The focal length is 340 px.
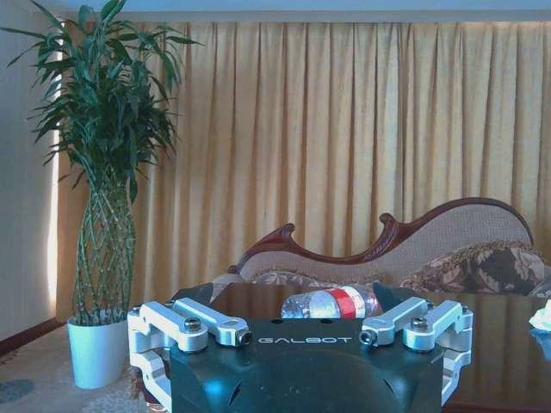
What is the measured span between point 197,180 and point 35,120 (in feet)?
3.78

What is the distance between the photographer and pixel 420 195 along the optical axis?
7.958 feet

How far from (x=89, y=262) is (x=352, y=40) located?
2.26 m

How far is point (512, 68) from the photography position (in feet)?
7.74

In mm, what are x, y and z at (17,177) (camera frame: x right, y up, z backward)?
(-1686, 216, -2178)

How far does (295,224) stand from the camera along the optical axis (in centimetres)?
242.4

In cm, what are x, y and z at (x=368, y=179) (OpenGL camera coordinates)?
(63.8, 22.2, -237.8)

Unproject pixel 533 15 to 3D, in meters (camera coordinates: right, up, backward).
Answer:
(1.722, 1.313, -2.268)

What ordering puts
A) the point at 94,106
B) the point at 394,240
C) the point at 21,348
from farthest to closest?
1. the point at 21,348
2. the point at 394,240
3. the point at 94,106

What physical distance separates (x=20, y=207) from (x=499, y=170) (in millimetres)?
3276

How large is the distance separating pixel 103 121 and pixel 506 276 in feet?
6.87

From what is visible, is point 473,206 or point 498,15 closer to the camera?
point 473,206

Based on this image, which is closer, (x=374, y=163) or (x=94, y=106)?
(x=94, y=106)

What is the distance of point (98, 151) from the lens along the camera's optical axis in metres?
1.76

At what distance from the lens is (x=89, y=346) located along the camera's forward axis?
5.663 feet

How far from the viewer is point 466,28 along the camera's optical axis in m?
2.39

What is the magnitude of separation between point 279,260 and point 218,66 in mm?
1524

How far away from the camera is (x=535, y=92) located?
235.6cm

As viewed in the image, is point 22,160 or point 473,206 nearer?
point 473,206

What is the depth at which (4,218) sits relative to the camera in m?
2.10

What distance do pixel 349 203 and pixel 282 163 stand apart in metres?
0.56

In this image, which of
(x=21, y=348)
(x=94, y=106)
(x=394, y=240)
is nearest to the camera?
(x=94, y=106)

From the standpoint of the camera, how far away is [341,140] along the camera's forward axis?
94.93 inches
